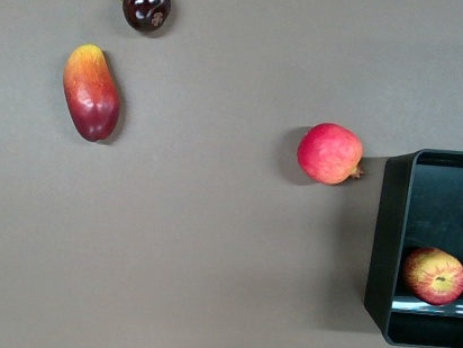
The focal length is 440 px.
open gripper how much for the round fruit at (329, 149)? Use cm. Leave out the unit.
7.7
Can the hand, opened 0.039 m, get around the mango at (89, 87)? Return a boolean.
false
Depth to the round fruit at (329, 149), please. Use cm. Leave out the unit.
53.1
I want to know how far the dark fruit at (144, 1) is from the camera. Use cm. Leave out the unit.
52.8
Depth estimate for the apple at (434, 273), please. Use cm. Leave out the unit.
55.2
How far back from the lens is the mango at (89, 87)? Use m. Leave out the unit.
0.548
